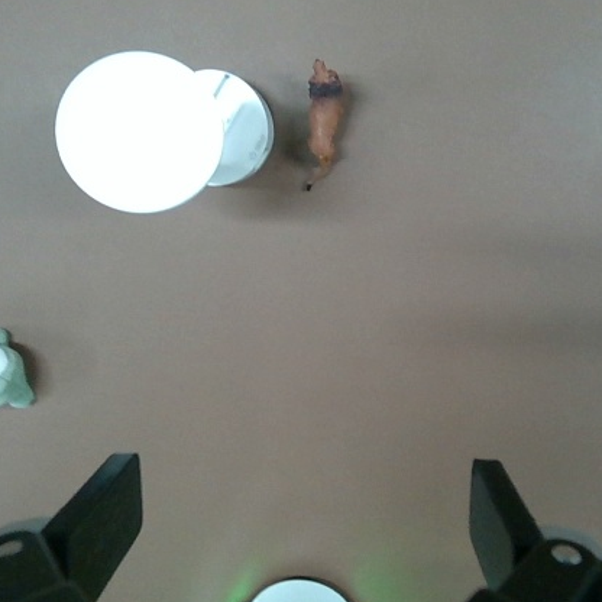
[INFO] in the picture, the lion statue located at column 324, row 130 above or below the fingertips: Above.
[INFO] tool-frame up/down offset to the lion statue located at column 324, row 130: 7 inches up.
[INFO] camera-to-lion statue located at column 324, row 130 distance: 22 inches.
